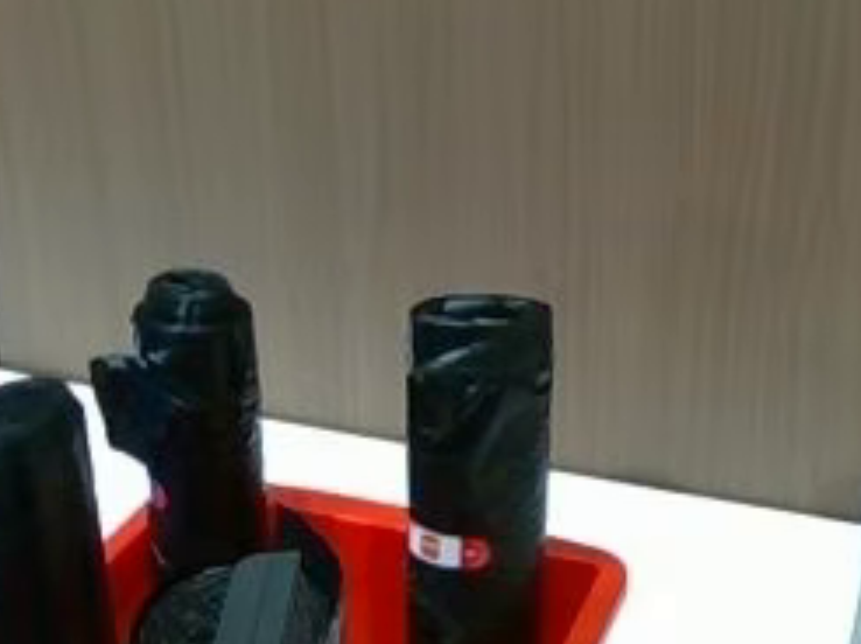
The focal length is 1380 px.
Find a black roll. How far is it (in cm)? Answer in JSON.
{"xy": [481, 351], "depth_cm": 41.9}
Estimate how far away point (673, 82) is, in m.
0.583
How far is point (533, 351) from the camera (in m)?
0.427
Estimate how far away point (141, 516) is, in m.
0.487
